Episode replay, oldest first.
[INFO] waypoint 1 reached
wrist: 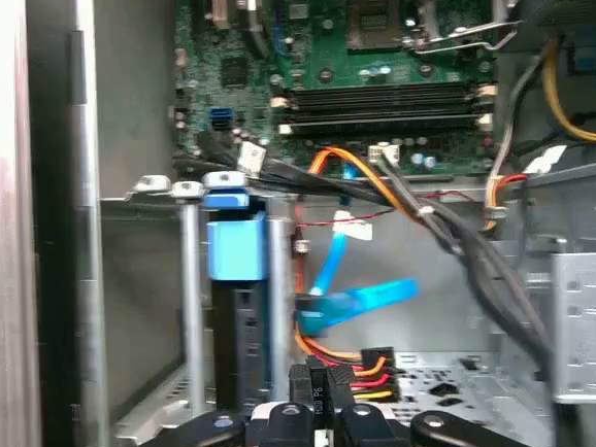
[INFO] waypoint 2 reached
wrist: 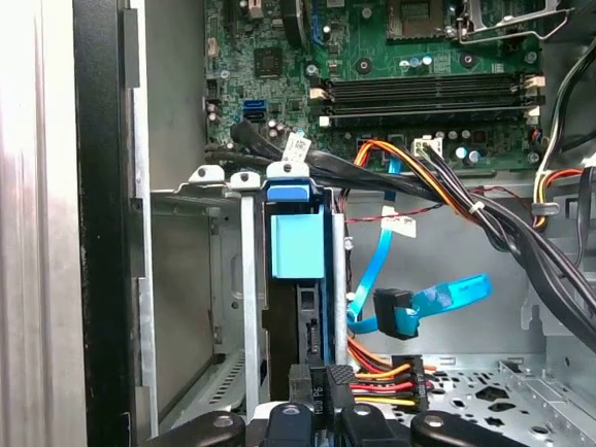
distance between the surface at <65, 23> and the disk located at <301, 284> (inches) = 13
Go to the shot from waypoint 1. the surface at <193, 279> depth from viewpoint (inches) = 7
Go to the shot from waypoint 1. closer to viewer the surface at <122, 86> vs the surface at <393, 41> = surface at <122, 86>
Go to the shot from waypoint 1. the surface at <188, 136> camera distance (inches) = 13
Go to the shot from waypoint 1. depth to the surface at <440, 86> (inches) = 12
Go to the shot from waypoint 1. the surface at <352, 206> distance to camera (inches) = 11
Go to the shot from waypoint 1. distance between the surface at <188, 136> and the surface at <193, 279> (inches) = 7
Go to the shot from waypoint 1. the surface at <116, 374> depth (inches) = 9
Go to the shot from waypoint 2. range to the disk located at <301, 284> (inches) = 7
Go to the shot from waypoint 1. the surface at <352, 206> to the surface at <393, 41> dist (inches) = 5
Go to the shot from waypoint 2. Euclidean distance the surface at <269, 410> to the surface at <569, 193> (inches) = 9
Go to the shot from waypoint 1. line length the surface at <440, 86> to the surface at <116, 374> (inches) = 11
